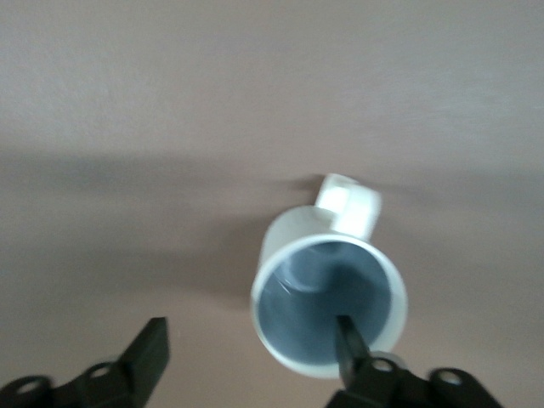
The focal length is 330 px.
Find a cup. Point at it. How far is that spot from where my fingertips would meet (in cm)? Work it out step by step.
Where the fingertips would meet: pixel (252, 325), depth ~ 16.4 cm
Cup: pixel (321, 271), depth ~ 25.7 cm
Forward = object depth - fingertip depth = 25.7 - 16.4 = 9.3 cm
Right of the fingertips ~ 4.8 cm
Down from the fingertips ~ -0.8 cm
Straight-line distance = sqrt(forward**2 + right**2 + down**2) = sqrt(9.3**2 + 4.8**2 + (-0.8)**2) = 10.5 cm
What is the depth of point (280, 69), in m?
0.240
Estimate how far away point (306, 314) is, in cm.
22.8
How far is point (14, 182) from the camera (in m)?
0.261
